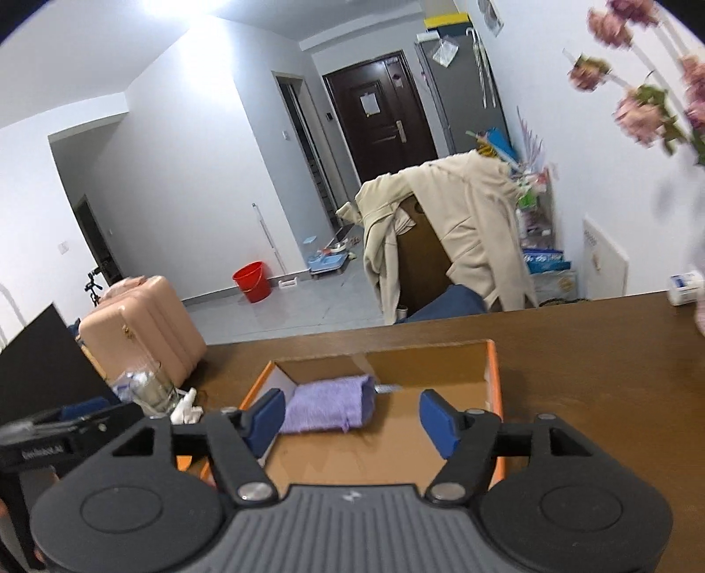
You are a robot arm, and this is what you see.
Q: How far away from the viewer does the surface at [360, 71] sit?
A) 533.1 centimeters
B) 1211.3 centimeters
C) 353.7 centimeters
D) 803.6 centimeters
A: C) 353.7 centimeters
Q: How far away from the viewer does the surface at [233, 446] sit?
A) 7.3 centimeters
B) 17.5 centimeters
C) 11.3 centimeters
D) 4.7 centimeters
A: A) 7.3 centimeters
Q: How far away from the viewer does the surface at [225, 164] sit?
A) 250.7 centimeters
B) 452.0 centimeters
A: A) 250.7 centimeters
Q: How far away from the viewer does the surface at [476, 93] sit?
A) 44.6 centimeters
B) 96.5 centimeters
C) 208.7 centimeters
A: C) 208.7 centimeters
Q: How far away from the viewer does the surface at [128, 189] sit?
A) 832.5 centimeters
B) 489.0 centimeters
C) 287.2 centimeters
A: C) 287.2 centimeters
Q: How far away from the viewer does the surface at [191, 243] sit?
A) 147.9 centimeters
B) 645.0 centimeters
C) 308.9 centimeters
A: C) 308.9 centimeters
